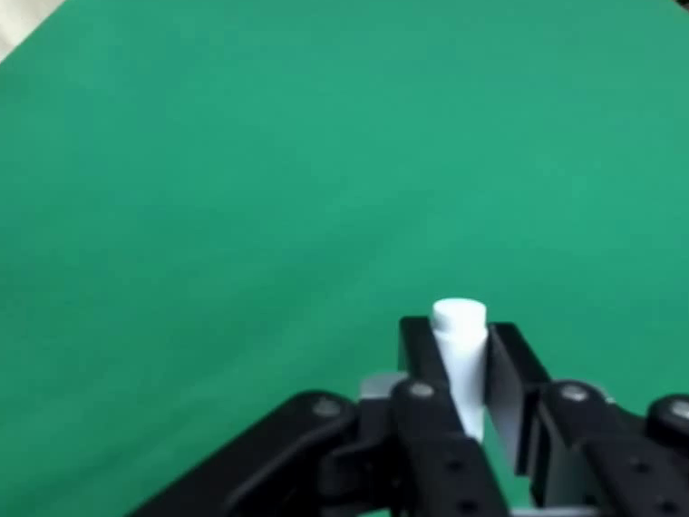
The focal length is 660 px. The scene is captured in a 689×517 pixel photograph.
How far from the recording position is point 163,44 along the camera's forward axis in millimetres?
475

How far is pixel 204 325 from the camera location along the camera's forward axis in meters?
0.37

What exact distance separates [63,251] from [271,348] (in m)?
0.13

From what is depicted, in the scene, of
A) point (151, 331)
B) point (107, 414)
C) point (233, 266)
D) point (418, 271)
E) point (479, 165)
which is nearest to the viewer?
point (107, 414)

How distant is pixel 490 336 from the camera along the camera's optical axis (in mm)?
161

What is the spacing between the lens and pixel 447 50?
543 millimetres

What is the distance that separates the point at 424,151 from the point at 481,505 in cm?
40.8

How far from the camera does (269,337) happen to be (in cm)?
37.3

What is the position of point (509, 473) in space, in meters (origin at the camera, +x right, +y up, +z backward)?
(0.090, -0.119, -0.361)

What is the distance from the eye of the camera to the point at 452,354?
0.521 ft

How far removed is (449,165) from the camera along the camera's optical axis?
0.48 metres

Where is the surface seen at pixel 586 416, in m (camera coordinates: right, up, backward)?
(0.043, -0.028, -0.118)

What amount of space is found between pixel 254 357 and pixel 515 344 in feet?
0.77

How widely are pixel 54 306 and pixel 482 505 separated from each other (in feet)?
1.05

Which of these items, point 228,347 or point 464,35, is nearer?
point 228,347

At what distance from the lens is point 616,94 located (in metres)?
0.56

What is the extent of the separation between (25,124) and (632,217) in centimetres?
41.8

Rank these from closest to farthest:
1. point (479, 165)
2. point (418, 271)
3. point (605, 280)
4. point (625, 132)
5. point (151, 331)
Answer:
point (151, 331), point (418, 271), point (605, 280), point (479, 165), point (625, 132)

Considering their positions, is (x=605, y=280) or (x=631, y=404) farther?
(x=605, y=280)

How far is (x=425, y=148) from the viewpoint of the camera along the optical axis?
0.48m

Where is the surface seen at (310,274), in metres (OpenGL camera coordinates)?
(-0.021, -0.010, -0.402)

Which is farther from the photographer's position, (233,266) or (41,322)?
(233,266)

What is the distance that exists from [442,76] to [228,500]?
47.3cm
